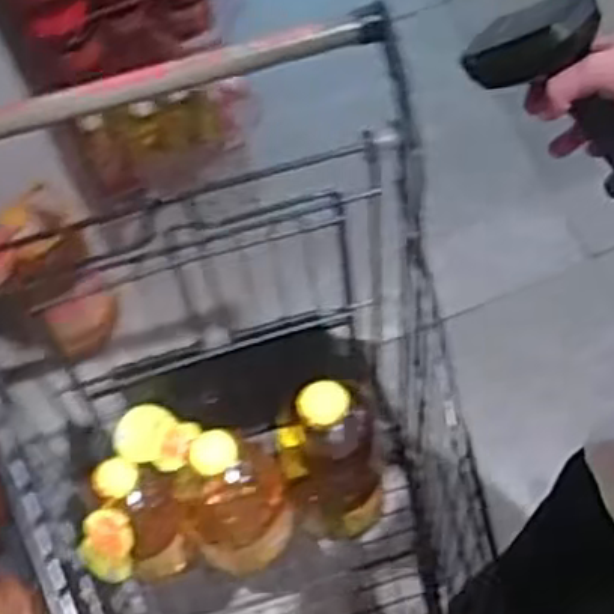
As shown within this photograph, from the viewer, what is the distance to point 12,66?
4.198 feet

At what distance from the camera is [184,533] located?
1.043 m

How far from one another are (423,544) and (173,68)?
0.590 meters

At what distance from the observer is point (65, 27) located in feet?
4.151

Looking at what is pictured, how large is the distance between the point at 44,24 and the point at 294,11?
2.183 feet

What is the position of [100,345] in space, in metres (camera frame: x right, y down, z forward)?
(-0.326, 0.062, 1.566)

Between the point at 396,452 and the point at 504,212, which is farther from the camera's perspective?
the point at 504,212

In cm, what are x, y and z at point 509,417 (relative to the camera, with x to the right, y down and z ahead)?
(31.7, 17.3, 153.7)

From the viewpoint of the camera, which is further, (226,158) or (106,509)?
(226,158)

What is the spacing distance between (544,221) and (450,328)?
229mm

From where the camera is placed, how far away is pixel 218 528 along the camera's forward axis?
1.045 m

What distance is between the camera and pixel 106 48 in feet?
4.322

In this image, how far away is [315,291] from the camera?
5.395ft

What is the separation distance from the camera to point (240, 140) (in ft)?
5.214

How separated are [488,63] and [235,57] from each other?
233 mm

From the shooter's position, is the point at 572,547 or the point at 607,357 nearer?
the point at 572,547

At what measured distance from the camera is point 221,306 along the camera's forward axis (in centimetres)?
160.8

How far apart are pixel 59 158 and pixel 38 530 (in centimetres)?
71.9

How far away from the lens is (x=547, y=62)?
2.259 feet

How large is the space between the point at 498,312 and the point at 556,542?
0.739 m

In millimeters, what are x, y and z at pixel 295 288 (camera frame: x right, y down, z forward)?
(-18, -30, 1636)

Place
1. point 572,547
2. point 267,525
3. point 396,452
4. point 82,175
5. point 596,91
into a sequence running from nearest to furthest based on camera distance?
point 596,91, point 572,547, point 267,525, point 396,452, point 82,175

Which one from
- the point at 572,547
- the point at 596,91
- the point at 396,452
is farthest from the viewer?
the point at 396,452
